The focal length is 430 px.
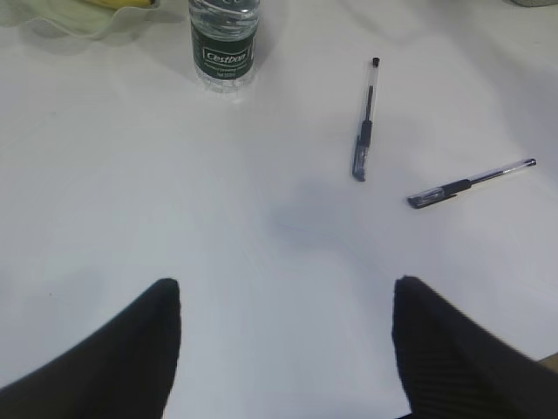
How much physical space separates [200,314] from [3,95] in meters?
0.277

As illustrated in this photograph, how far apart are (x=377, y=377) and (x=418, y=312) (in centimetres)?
28.9

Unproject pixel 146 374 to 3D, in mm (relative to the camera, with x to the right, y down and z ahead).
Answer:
(-29, 39, 95)

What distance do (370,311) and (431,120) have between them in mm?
215

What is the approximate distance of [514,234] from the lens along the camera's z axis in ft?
1.379

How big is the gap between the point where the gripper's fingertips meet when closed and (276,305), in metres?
0.253

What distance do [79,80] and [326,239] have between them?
0.933 ft

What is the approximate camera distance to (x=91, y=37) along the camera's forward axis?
1.449ft

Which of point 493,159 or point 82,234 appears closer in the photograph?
point 82,234

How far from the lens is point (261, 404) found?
337mm

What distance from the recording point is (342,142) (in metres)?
0.433

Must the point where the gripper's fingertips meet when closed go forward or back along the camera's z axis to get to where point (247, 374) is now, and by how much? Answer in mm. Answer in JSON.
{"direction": "forward", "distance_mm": 223}

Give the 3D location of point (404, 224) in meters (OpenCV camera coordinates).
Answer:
(0.119, 0.029, 0.409)

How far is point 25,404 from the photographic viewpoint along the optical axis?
2.54 inches

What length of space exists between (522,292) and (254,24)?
0.342 metres

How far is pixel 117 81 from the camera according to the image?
42.7 centimetres

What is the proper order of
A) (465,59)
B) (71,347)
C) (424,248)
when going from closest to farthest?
1. (71,347)
2. (424,248)
3. (465,59)

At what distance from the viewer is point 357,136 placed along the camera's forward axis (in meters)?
0.438

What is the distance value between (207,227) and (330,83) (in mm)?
204

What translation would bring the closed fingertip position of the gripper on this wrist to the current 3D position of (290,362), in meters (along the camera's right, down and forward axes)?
(0.007, 0.105, 0.230)

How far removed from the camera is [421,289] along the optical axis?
10.7cm

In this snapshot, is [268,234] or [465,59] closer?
[268,234]

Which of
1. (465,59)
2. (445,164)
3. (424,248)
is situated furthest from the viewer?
(465,59)

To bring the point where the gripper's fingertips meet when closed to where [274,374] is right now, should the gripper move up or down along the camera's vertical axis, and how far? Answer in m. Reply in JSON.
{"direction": "down", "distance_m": 0.113}

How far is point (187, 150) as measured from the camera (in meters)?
0.409

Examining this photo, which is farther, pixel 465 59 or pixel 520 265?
pixel 465 59

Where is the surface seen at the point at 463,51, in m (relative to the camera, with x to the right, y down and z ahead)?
(0.212, -0.164, 0.498)
